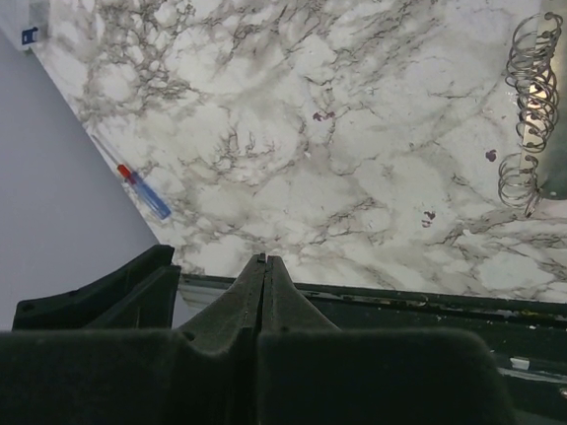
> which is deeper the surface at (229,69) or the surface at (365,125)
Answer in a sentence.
The surface at (229,69) is further.
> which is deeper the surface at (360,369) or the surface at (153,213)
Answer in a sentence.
The surface at (153,213) is further.
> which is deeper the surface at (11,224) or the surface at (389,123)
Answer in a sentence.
The surface at (11,224) is further.
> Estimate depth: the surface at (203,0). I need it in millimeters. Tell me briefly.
About 368 mm.
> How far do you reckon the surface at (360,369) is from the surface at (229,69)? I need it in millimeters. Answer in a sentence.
I'd say 404 mm.
